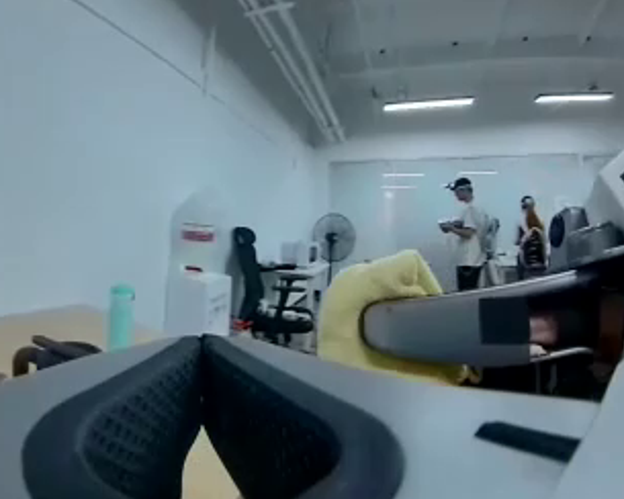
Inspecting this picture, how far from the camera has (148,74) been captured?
140.6 cm

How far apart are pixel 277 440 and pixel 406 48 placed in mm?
4971

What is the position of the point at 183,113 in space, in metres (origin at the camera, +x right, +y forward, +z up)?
(-0.806, 1.767, 0.886)

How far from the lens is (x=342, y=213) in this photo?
516.8 cm

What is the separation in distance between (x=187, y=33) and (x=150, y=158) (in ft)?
3.411

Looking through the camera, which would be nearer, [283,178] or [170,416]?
[170,416]

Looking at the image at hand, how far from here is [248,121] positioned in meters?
2.701

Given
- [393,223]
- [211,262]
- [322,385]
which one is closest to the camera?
[322,385]

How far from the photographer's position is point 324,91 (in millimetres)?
3259

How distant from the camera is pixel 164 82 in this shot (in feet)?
5.092

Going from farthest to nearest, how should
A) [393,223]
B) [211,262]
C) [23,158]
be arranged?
[393,223] > [211,262] > [23,158]

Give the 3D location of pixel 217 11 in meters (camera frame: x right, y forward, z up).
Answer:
(-0.673, 2.073, 2.018)

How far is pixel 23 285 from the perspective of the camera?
873mm

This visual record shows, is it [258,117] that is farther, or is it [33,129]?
[258,117]

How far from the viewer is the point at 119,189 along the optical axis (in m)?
1.323

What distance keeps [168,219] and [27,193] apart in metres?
0.926

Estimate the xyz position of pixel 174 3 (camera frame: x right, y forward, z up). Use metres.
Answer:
(-0.822, 1.539, 1.670)

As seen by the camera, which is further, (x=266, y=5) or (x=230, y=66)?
(x=230, y=66)

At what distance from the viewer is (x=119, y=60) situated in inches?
46.72

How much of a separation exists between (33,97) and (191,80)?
1.221 m

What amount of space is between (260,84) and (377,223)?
2.904 metres

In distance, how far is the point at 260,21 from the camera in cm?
202.9

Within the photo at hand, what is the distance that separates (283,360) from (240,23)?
327.4cm
